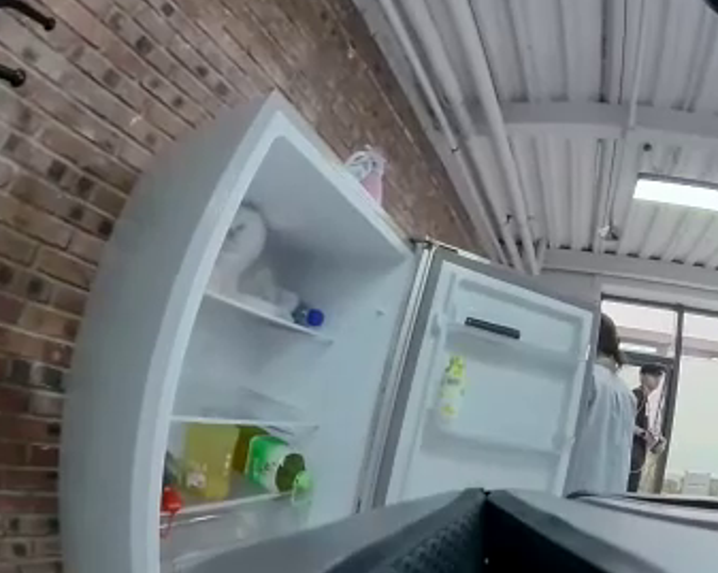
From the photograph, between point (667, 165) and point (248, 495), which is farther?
point (667, 165)

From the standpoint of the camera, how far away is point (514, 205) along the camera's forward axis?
220.2cm

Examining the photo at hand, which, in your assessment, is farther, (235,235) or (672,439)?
(672,439)

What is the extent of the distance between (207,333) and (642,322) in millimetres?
3837

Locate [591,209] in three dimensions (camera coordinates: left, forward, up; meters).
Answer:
(-1.925, 2.283, 0.754)

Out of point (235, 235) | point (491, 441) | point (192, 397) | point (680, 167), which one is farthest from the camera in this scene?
point (680, 167)

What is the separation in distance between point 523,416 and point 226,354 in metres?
0.794

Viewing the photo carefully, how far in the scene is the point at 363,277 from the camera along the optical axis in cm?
83.2

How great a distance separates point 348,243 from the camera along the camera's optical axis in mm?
785

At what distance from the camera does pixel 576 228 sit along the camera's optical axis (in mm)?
2602

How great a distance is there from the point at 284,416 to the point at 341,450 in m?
0.203

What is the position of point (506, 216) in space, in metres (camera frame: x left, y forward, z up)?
(-1.167, 2.469, 0.620)

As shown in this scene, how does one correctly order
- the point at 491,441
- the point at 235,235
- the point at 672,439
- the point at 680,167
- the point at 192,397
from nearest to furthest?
the point at 491,441 < the point at 235,235 < the point at 192,397 < the point at 680,167 < the point at 672,439

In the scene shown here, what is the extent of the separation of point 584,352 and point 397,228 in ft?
1.810

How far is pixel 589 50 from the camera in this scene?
4.005 feet

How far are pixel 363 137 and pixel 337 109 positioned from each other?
0.633 feet

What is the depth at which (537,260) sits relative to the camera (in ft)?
10.256

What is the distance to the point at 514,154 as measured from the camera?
7.039 ft

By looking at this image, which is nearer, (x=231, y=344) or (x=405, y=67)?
(x=231, y=344)

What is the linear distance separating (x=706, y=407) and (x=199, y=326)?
4.129m

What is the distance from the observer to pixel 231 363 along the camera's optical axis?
0.924 meters

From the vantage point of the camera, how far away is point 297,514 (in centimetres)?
67.6

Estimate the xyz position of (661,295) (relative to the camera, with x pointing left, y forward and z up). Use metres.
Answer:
(-3.172, 2.433, 0.025)
